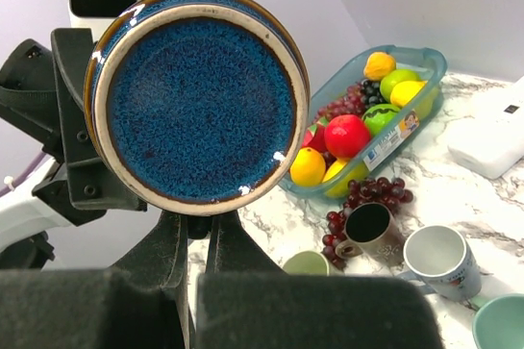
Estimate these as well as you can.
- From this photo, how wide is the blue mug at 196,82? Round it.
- About 0.06 m across.
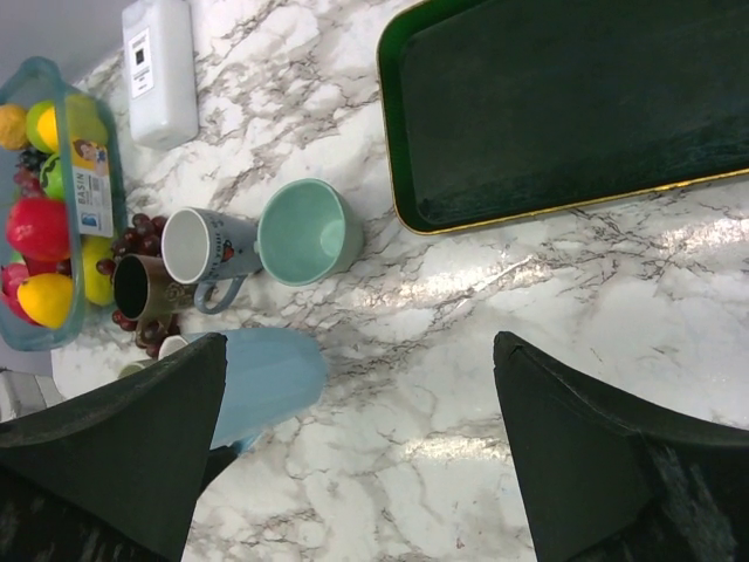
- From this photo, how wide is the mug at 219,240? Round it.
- About 0.09 m across.
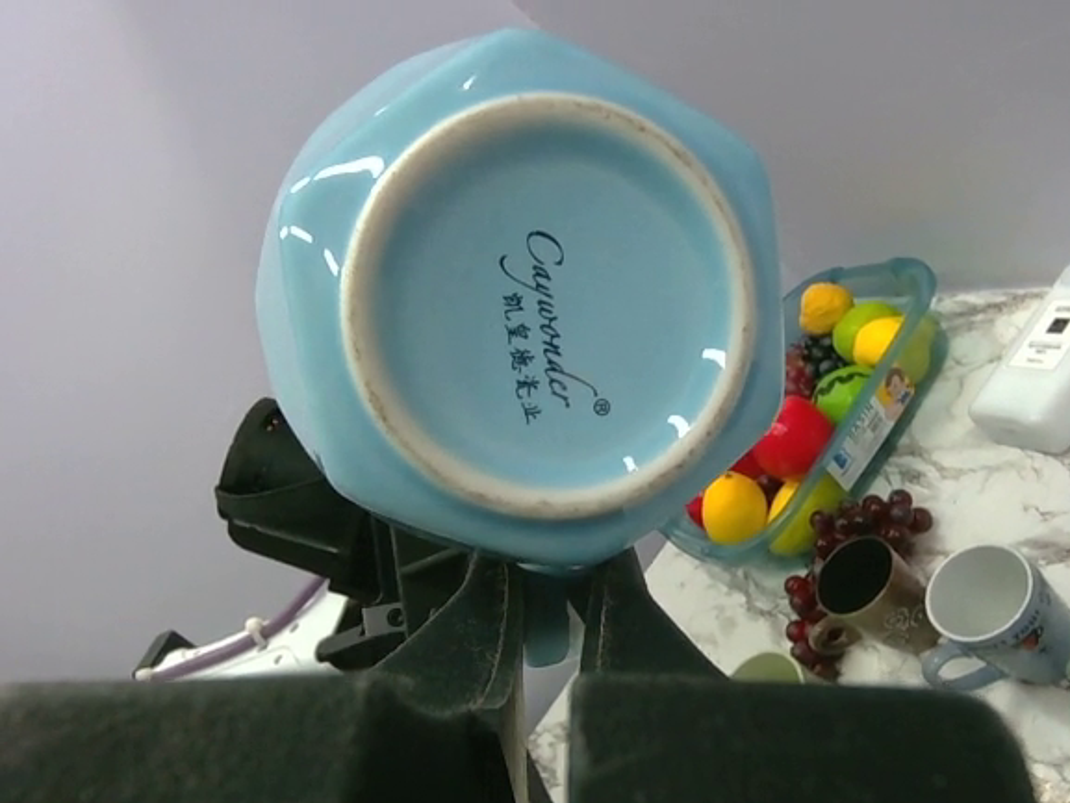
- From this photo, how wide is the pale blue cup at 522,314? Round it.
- About 0.07 m across.
